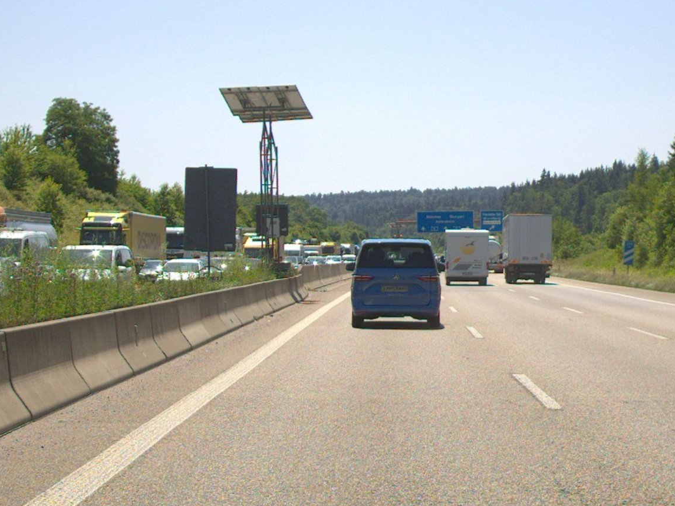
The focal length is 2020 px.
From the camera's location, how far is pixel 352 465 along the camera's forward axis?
14.2m

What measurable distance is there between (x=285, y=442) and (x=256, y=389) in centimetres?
578

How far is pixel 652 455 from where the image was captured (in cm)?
1501

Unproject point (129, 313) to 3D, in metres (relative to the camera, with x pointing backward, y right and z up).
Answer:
(-24.60, -2.52, -0.73)

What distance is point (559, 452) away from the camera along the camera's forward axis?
49.9ft

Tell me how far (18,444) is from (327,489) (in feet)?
11.8

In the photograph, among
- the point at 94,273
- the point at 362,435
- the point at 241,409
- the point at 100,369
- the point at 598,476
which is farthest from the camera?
the point at 94,273

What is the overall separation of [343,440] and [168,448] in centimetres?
153

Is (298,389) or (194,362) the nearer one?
(298,389)

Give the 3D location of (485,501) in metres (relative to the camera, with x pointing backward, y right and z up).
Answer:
(-12.19, 0.90, -1.50)

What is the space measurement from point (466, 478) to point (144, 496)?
7.48ft

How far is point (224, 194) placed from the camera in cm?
4942

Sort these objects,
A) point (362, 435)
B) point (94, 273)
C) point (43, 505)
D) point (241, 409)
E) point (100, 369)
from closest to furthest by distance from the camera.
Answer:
point (43, 505) → point (362, 435) → point (241, 409) → point (100, 369) → point (94, 273)

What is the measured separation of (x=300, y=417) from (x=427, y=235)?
896 inches

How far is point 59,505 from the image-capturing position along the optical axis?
11935 millimetres

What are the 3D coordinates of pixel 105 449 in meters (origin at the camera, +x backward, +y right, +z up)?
(-15.25, -1.74, -1.47)

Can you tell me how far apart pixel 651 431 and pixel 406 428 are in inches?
82.0

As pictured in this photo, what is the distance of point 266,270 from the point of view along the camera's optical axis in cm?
5126

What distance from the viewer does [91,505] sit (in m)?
12.0

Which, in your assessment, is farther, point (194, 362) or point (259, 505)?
point (194, 362)

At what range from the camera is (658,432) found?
55.6ft

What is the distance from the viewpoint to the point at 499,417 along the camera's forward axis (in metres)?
18.3
